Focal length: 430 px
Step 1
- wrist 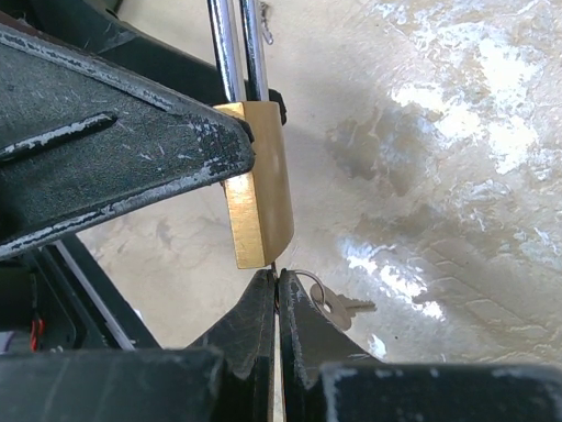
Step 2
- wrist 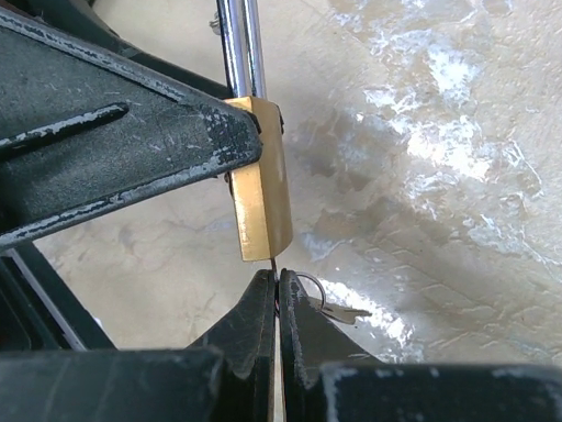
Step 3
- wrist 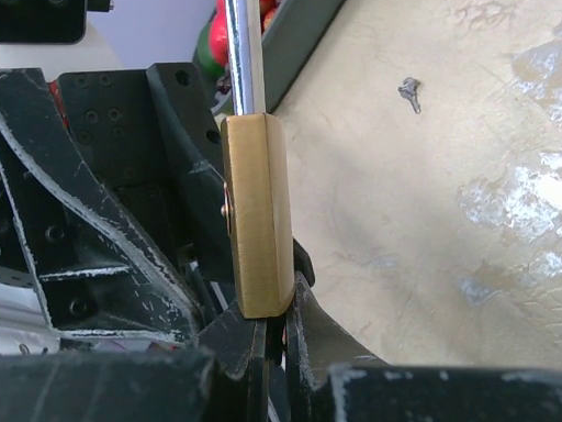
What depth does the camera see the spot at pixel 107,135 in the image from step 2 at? Maybe 4.4 inches.
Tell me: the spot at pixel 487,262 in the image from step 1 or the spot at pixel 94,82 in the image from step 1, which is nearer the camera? The spot at pixel 94,82 in the image from step 1, by the look of it.
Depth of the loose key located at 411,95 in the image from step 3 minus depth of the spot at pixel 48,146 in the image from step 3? Estimated 6.8 inches.
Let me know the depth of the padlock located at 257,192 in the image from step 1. 4.6 inches, roughly.
